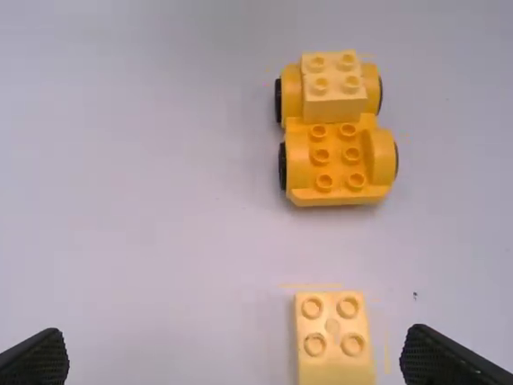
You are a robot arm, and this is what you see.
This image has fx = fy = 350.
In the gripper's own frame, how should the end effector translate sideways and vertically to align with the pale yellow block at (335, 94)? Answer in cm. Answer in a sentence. Move 5.4 cm to the right and 5.0 cm up.
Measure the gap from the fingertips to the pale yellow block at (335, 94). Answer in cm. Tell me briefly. 14.6 cm.
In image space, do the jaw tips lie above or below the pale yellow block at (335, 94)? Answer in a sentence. The jaw tips appear below the pale yellow block at (335, 94) in the camera image.
